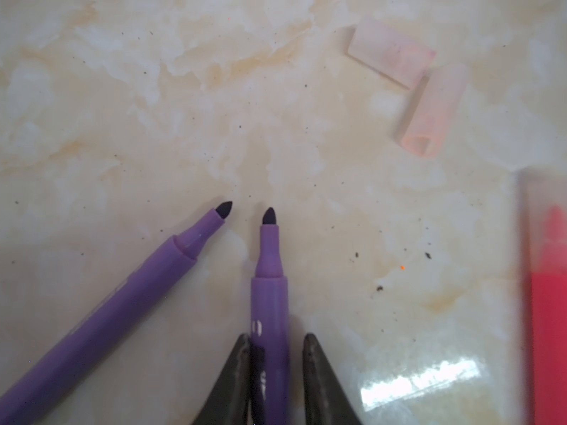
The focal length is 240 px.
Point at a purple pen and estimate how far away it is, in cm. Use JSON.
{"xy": [34, 394], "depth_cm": 8.7}
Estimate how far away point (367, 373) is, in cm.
9.5
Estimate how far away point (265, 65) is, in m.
0.120
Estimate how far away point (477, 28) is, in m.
0.118
